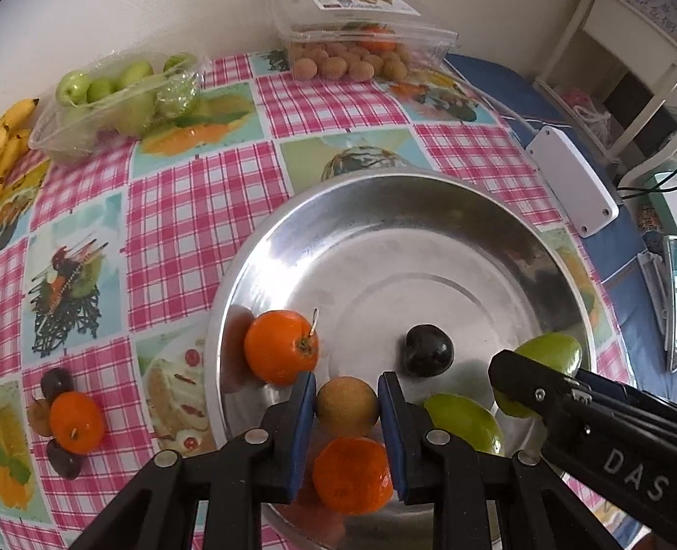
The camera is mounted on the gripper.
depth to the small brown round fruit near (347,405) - 10 centimeters
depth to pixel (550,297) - 18 centimeters
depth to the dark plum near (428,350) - 15 centimeters
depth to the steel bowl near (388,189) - 18 centimeters
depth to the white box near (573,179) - 23 centimeters
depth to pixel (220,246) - 18 centimeters
